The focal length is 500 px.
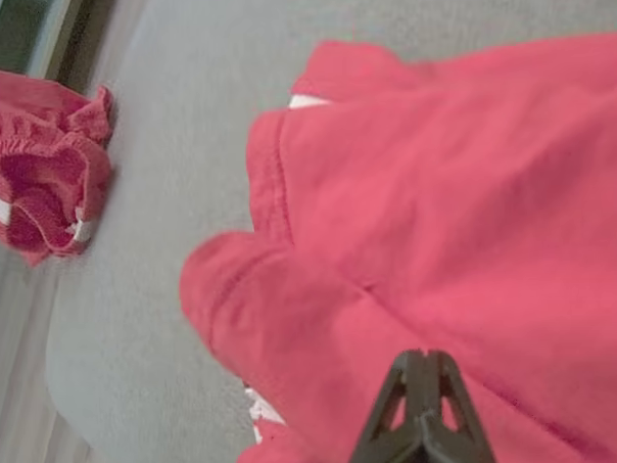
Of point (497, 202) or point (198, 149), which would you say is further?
point (198, 149)

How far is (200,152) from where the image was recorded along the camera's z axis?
0.340 m

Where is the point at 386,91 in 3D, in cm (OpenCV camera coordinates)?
(3.0, -5.2, 19.7)

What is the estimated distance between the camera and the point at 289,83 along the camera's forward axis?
0.273 meters

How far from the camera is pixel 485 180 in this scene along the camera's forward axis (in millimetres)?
143

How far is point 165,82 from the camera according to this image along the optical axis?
42.3cm

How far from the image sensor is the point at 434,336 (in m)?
0.145

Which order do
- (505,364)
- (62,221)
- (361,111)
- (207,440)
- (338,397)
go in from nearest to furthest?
(505,364) < (338,397) < (361,111) < (207,440) < (62,221)

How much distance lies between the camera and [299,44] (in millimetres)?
275

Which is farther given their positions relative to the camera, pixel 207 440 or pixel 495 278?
pixel 207 440

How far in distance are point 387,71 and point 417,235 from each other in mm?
75

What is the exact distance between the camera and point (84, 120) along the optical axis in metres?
0.530

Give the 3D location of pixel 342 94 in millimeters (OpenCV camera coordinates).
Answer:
(15, -53, 214)

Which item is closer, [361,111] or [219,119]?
[361,111]

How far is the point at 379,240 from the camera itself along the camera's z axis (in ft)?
0.558

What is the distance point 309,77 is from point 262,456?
0.162 meters

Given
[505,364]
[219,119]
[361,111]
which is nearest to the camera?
[505,364]

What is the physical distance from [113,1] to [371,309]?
2.379 meters

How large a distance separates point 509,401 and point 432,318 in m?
0.036

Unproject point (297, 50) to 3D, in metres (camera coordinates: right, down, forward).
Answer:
(-0.003, -0.088, 0.275)

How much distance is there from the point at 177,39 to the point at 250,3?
11.2 centimetres

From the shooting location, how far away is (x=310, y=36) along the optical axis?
0.269m

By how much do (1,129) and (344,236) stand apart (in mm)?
392
